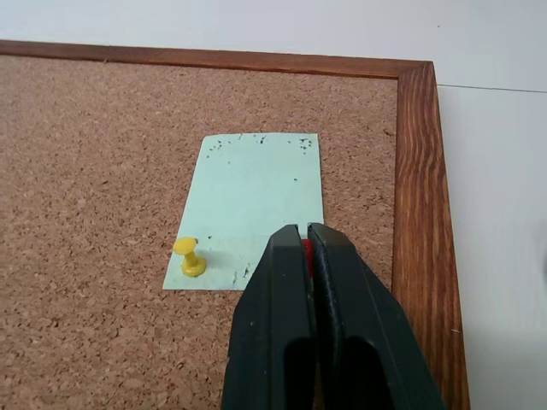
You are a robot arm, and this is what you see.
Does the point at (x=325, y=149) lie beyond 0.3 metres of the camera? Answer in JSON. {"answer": false}
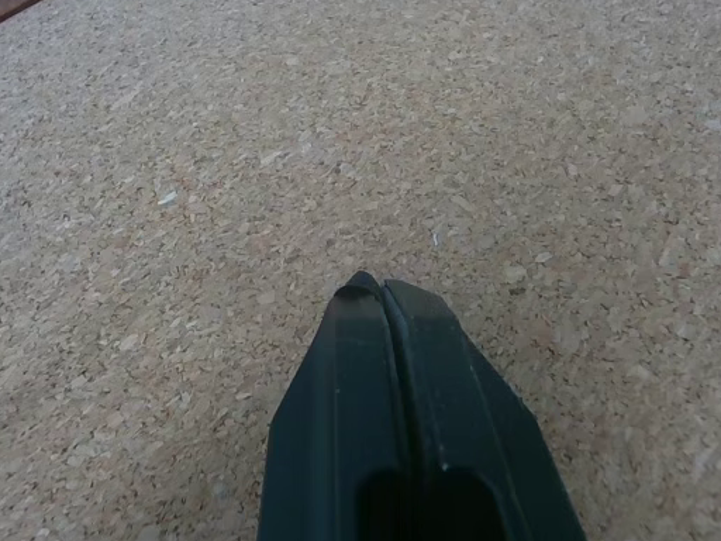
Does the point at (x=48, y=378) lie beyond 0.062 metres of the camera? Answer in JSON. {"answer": true}
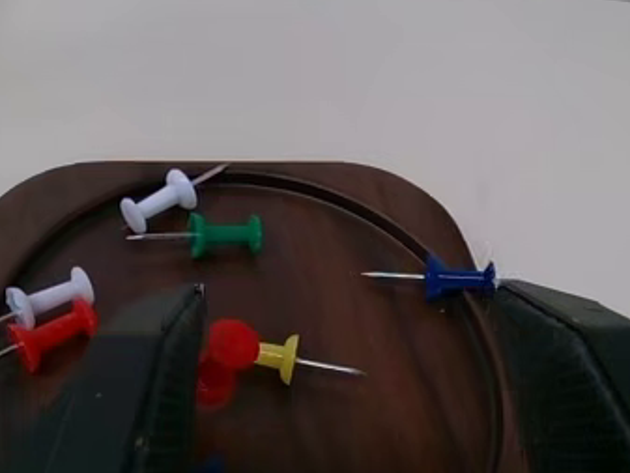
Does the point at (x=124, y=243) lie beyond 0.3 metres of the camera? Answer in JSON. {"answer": false}
